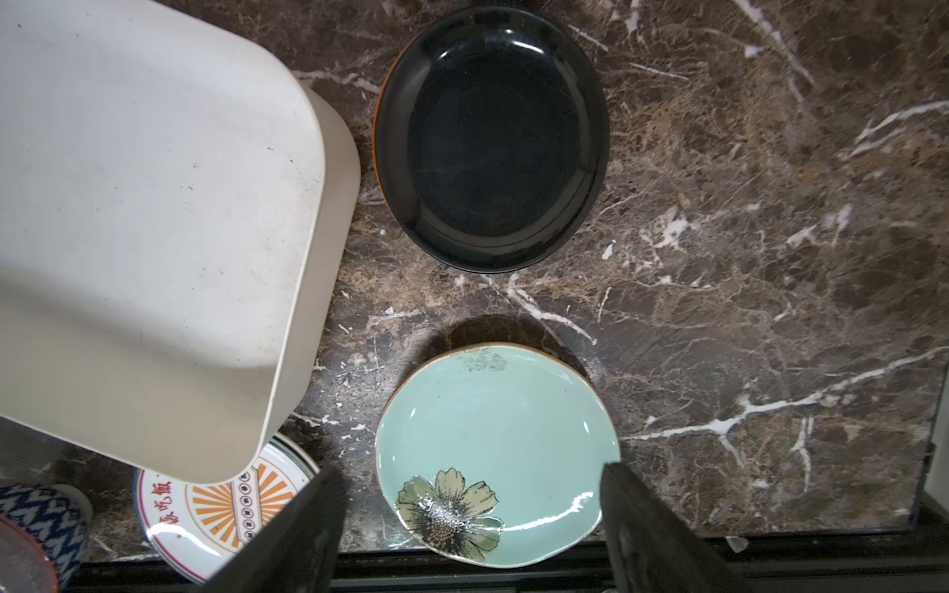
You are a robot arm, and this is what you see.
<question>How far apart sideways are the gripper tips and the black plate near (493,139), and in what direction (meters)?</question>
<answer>right: 0.016</answer>
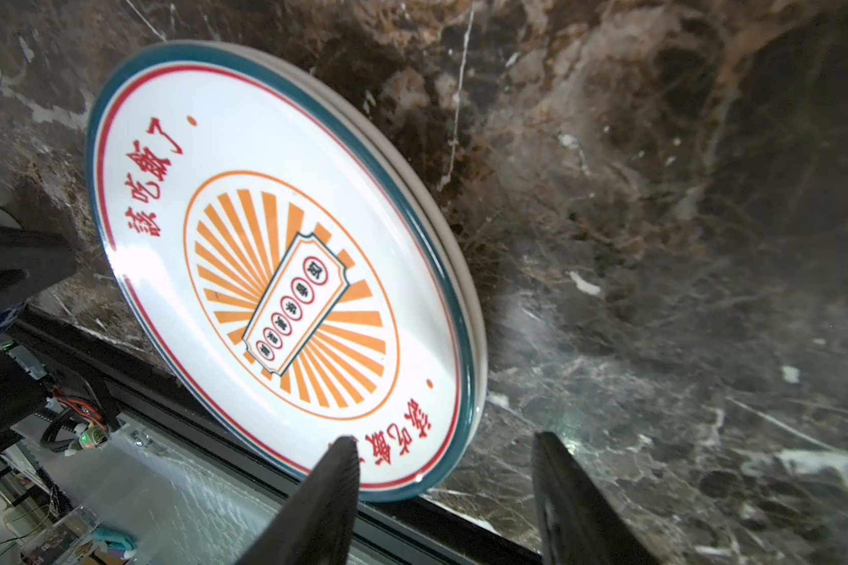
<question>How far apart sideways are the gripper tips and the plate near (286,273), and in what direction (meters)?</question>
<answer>left: 0.063</answer>
